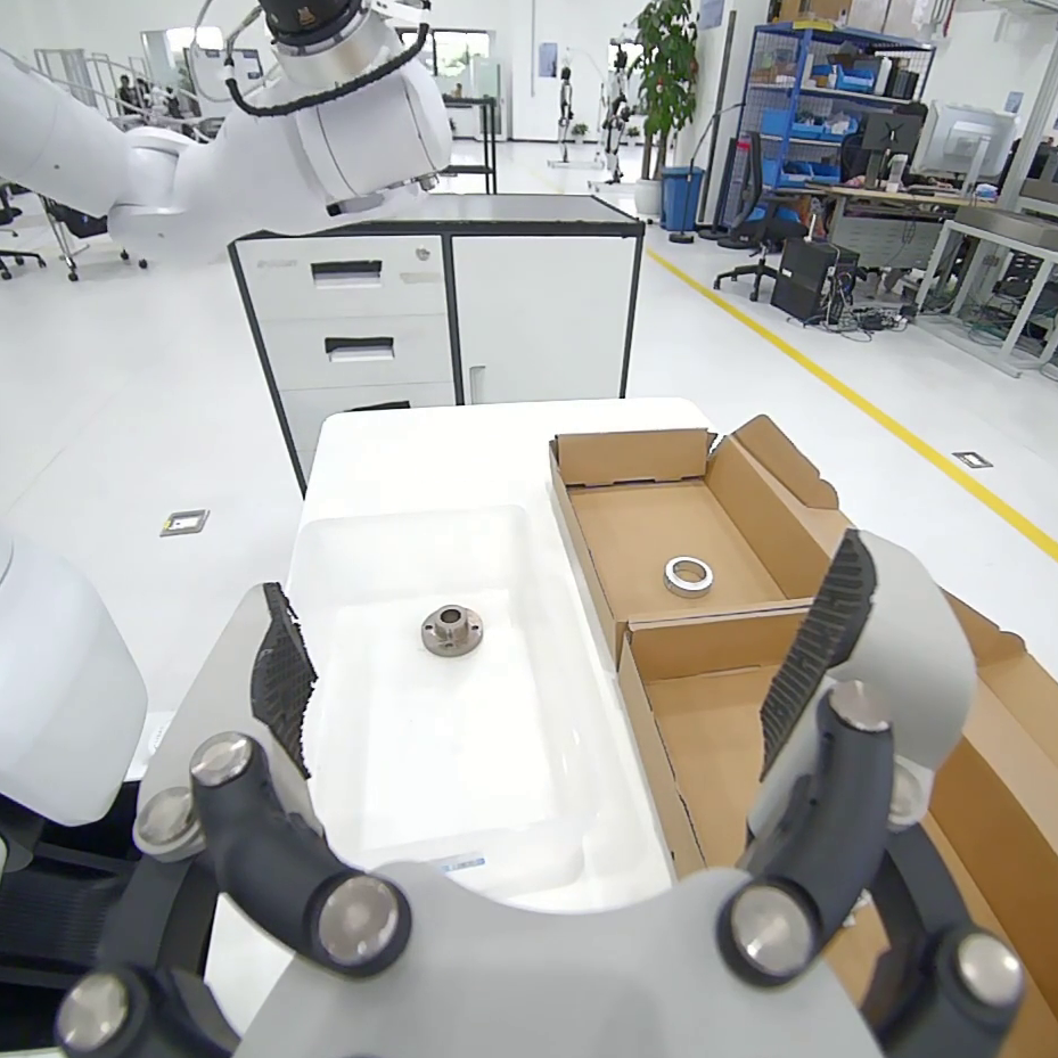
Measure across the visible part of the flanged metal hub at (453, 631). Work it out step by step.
True span ≈ 5.5 cm
Edges: (421, 631), (483, 631)
Span in pixels = 483 - 421 = 62 px
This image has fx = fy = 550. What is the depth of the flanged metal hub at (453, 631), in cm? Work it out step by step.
Depth = focal length · true span / span in pixels = 550 · 5.5 / 62 = 48.8 cm
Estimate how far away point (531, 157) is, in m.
5.281
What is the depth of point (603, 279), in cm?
108.4
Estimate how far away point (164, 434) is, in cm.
201.3
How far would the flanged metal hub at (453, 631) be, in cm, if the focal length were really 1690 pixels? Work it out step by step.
Depth = focal length · true span / span in pixels = 1690 · 5.5 / 62 = 149.9 cm
